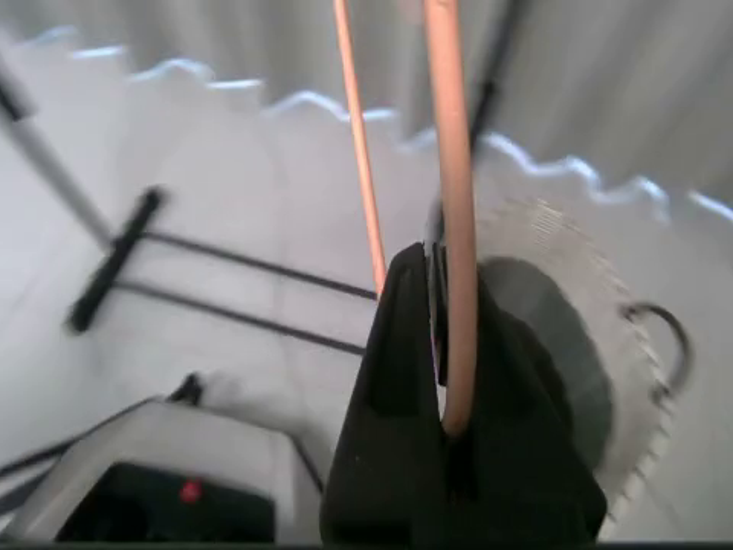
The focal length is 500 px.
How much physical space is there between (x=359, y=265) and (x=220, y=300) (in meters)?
0.345

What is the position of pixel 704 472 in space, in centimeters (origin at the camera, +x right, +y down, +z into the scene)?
(74.5, 43.6, 103.7)

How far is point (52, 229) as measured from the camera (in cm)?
123.2

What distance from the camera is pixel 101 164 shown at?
1.332 m

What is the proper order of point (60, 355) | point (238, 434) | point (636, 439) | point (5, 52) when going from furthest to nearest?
point (5, 52)
point (60, 355)
point (238, 434)
point (636, 439)

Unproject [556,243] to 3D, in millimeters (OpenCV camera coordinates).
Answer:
(333, -55, 848)

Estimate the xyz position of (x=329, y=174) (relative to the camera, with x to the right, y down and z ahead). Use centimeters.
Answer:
(-10.3, -27.6, 136.5)

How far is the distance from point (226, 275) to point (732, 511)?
1249 millimetres

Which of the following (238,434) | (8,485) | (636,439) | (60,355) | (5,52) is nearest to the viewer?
(636,439)

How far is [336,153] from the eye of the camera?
139.9cm

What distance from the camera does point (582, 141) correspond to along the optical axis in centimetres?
130.5

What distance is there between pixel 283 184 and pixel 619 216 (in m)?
0.944

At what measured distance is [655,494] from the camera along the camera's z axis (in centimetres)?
101.4

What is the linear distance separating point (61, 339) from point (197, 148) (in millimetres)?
600

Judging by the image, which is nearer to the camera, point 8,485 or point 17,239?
point 8,485

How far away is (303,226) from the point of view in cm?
128.5

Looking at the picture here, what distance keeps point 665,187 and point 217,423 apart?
1.299 metres

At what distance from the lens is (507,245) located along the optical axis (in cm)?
89.8

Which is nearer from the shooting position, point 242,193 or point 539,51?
point 539,51

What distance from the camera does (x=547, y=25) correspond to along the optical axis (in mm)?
1038

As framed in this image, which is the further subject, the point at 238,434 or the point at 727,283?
the point at 727,283

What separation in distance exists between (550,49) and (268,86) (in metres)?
0.759

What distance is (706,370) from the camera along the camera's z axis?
1.145 metres
